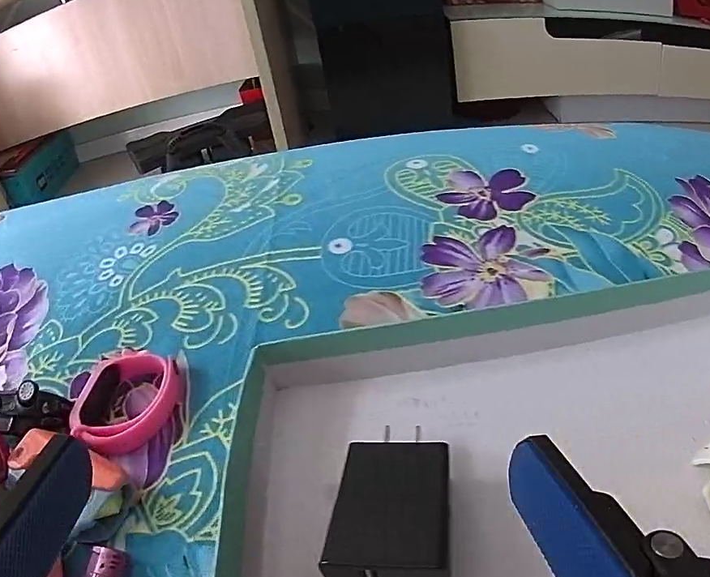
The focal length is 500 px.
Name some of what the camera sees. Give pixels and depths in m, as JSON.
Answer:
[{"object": "mint-edged white box", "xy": [624, 389], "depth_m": 0.201}, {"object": "TV stand", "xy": [624, 53], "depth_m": 1.119}, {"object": "black charger", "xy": [389, 519], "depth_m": 0.150}]

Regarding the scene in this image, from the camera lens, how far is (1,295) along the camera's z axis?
327 mm

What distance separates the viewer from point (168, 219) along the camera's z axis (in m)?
0.357

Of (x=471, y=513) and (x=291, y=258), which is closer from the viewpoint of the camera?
(x=471, y=513)

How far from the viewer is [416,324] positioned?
0.708 ft

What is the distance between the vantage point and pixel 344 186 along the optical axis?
0.353m

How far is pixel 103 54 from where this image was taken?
1219 millimetres

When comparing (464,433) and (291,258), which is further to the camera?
(291,258)

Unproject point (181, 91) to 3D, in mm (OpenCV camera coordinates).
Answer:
(-506, -596, 1337)

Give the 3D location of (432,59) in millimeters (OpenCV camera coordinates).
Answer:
(206, -571, 1146)

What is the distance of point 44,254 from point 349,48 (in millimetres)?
983

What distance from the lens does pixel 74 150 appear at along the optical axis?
1.579 metres

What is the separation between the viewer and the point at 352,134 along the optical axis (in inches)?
49.66

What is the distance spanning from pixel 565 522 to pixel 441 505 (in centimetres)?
7.4

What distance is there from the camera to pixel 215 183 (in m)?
0.383

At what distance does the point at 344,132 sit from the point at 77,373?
1.111 metres

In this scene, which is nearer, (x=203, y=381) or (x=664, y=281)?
(x=664, y=281)

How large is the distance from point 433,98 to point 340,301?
42.53 inches
